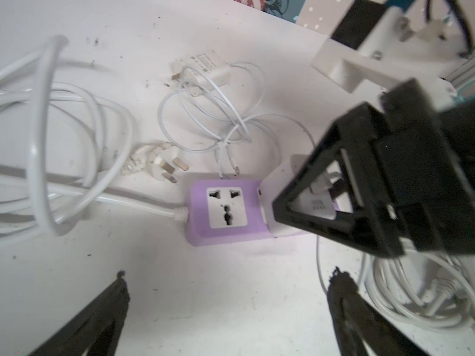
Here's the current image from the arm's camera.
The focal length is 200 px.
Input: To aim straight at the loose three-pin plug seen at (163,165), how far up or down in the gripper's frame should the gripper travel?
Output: up: 0.7 cm
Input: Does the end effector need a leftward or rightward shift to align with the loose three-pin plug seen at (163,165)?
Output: left
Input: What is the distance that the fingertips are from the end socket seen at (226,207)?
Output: 8.7 cm
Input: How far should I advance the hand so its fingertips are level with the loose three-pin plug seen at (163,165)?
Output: 11.1 cm
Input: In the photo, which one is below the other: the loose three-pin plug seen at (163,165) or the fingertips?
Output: the fingertips
